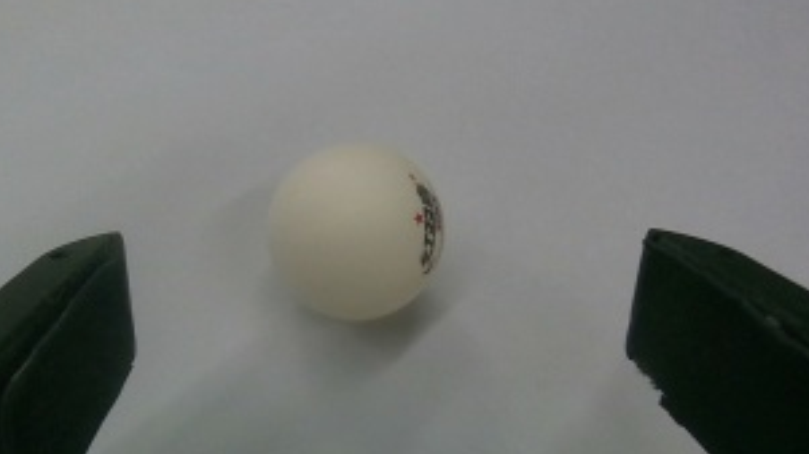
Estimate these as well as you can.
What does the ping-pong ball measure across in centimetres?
3.6 cm
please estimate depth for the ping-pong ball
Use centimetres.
11.6 cm
